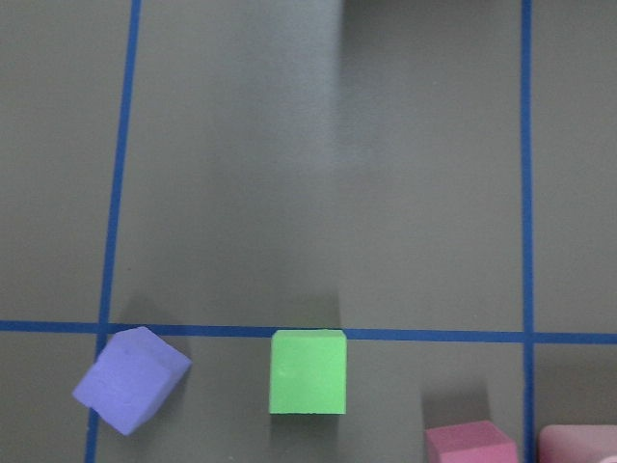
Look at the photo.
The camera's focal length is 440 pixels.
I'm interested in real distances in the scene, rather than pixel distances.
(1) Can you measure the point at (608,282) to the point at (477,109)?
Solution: Roughly 20.5 centimetres in a straight line.
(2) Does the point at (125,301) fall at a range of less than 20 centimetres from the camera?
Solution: No
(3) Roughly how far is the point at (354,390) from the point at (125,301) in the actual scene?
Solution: Approximately 23.2 centimetres.
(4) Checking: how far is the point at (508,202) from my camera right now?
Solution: Approximately 42.7 centimetres.
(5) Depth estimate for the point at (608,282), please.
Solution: Its depth is about 41.6 centimetres.
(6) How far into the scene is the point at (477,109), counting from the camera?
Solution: 43.8 centimetres.
